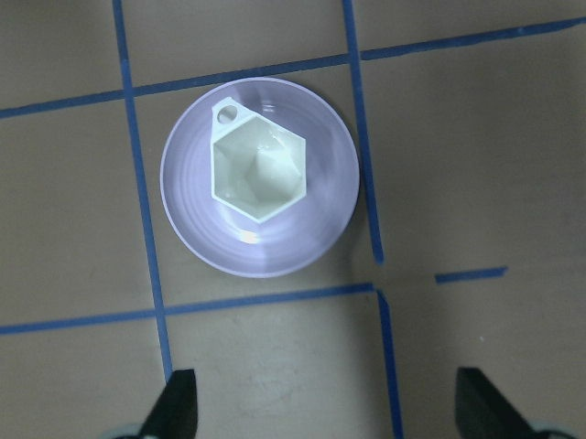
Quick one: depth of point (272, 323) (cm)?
45.8 centimeters.
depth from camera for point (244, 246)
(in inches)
17.6 inches.
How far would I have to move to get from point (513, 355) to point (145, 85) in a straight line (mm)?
483 millimeters.
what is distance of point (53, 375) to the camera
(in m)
0.478 meters.
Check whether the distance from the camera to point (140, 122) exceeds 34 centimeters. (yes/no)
Yes.
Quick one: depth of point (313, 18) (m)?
0.436 meters.
